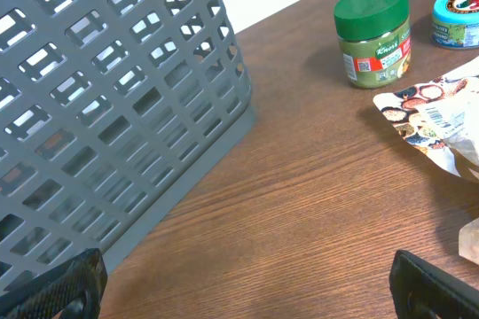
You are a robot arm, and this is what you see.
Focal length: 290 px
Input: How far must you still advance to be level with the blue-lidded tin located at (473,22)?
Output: around 23.3 centimetres
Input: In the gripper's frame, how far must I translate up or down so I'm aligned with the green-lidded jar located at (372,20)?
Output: up 7.7 centimetres
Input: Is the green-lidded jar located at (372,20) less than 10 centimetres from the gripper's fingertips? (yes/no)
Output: no
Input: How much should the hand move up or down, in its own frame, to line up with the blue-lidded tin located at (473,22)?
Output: up 7.7 centimetres
